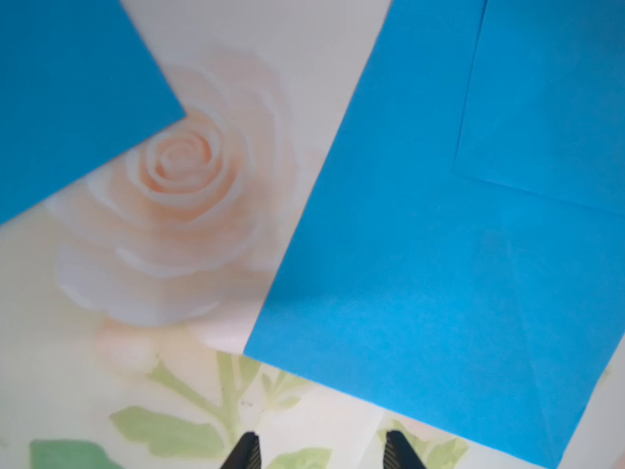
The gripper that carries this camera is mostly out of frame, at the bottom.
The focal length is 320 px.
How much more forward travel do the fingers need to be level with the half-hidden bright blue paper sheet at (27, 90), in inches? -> 2.2 inches
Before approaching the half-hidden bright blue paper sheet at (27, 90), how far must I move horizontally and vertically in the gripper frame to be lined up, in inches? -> left 3.9 inches, up 3.6 inches
